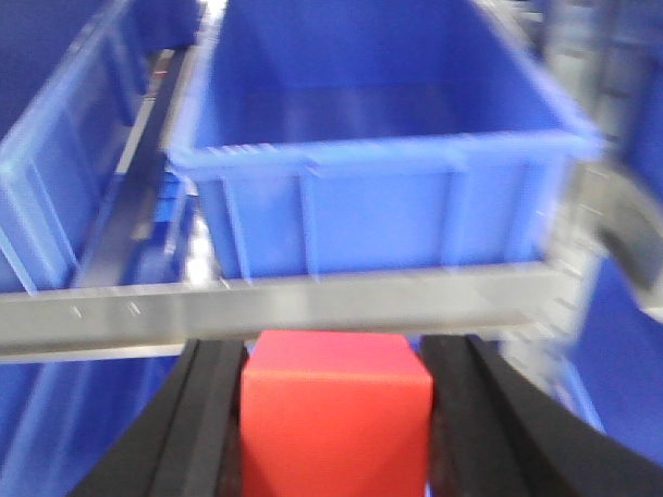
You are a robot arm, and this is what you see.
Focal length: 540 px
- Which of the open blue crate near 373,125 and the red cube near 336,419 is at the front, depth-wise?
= red cube
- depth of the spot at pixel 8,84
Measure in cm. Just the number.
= 80.8
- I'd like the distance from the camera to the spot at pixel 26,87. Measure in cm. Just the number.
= 81.2
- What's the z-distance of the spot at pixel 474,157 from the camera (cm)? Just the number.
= 45.2
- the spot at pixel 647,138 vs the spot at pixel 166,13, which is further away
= spot at pixel 166,13
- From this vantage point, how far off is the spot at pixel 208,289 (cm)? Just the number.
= 54.1
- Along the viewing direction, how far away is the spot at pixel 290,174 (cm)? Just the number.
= 45.7
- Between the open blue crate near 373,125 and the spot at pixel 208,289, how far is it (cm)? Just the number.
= 37.9
